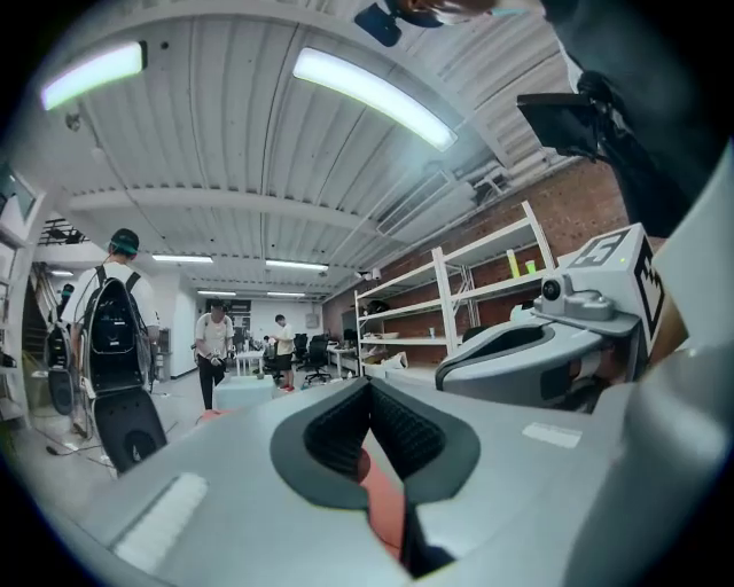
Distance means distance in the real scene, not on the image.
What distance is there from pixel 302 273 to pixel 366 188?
3366 millimetres

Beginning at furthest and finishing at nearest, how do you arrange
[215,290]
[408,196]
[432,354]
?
[215,290] → [432,354] → [408,196]

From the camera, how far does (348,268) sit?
185.66 inches

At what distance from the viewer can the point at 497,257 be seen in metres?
1.75

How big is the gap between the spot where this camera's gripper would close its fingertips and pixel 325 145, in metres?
2.02

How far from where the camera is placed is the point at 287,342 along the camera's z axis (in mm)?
3342

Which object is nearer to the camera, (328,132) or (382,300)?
(328,132)

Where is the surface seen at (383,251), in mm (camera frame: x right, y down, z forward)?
(383, -935, 3853)

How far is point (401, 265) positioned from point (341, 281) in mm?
2791

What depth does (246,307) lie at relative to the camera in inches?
202.42

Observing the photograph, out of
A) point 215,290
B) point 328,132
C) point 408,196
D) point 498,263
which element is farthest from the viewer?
point 215,290

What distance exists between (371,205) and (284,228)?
1.48 m

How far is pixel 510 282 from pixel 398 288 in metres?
1.84

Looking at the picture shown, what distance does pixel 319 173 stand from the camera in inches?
68.28

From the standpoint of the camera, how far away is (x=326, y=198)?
7.089 ft

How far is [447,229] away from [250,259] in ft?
13.29

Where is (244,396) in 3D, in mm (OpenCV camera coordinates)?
(-1223, 1040, 1387)

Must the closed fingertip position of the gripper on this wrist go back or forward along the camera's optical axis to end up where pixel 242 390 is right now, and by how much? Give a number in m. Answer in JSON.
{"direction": "forward", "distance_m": 1.287}

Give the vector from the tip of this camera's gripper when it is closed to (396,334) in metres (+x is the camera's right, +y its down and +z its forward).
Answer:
(0.461, 0.603, 2.586)

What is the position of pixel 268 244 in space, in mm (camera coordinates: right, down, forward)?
(-1919, -950, 3098)

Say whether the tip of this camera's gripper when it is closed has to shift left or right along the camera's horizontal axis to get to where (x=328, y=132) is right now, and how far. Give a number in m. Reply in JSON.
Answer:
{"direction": "left", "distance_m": 0.360}

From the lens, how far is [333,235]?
309.1 cm

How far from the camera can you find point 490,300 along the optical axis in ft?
5.98

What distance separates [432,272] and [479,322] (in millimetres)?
868

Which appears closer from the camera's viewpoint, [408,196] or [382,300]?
[408,196]

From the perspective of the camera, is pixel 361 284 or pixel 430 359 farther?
pixel 361 284

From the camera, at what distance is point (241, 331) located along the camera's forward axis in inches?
194.70
